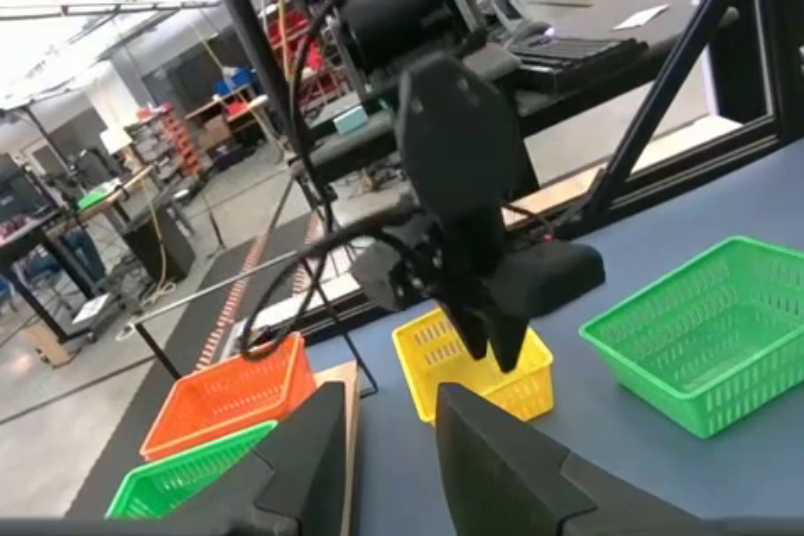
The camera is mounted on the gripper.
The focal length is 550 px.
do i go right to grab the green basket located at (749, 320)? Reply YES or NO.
YES
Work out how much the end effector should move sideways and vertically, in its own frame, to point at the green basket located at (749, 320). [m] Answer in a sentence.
To center the green basket located at (749, 320) on the tool axis, the gripper moves 0.311 meters right and 0.099 meters down.
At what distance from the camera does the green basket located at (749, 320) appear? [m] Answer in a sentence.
Measured from the camera, the green basket located at (749, 320) is 0.430 meters away.
